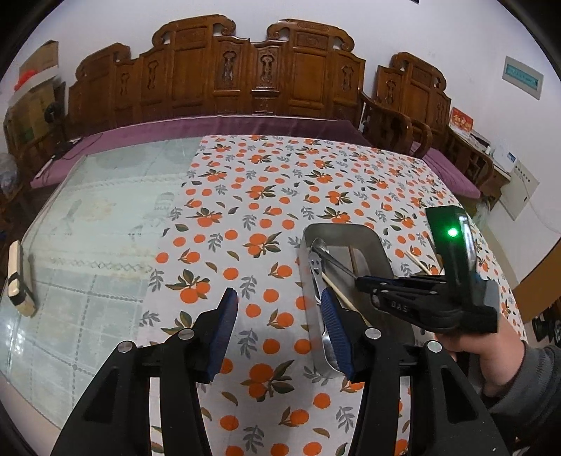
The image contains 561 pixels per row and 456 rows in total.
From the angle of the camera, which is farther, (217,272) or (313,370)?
(217,272)

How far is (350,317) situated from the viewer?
9.3 centimetres

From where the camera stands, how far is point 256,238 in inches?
13.97

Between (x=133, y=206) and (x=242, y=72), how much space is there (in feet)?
3.488

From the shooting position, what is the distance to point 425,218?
1.490ft

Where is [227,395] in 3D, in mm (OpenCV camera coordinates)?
(-61, 183, 197)

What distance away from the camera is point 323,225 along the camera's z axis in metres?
0.320

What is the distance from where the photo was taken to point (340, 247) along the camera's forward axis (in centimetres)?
35.7

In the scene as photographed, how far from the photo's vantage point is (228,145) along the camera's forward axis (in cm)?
56.9

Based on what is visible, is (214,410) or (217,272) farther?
(217,272)

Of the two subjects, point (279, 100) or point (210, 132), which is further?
point (279, 100)

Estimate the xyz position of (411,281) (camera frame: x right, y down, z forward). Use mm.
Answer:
(158, 52, 223)

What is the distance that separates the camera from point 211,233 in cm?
35.3

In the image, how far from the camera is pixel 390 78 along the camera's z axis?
98.9 centimetres

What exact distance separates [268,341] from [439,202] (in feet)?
2.020

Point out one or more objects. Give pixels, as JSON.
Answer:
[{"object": "small wooden block", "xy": [18, 277]}]

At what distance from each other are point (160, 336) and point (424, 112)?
1831mm

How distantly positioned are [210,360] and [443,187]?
2.782 feet
